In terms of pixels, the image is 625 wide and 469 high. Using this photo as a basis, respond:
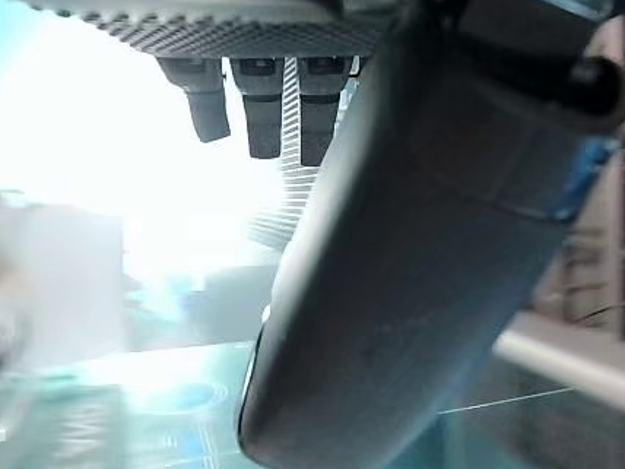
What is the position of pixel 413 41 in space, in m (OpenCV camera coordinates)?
(0.011, -0.021, 0.047)

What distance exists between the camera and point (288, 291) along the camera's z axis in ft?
0.218

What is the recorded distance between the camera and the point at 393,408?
69 millimetres

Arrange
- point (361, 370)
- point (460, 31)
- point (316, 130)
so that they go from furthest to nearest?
1. point (316, 130)
2. point (361, 370)
3. point (460, 31)

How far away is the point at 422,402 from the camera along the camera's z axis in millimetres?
68

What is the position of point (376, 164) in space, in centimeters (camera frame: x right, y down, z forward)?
(0.7, -0.8, 5.1)

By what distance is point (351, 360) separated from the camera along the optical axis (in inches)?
2.52

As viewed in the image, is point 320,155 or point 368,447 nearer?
point 368,447

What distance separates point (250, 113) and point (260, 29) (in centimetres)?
5.4

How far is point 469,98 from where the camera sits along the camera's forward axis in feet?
0.146

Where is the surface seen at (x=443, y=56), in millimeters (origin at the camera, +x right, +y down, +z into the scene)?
(13, -18, 44)

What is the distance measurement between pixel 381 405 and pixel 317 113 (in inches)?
3.15

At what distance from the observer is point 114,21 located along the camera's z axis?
6.1 cm

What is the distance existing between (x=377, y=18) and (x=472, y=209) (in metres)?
0.030

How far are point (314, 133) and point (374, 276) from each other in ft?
0.266

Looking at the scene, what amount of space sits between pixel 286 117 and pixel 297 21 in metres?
0.074

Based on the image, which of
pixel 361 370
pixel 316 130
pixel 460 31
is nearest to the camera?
pixel 460 31

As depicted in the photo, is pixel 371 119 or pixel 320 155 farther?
pixel 320 155

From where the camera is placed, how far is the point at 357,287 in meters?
0.058

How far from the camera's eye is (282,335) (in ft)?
0.223

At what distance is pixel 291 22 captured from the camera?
2.47 inches
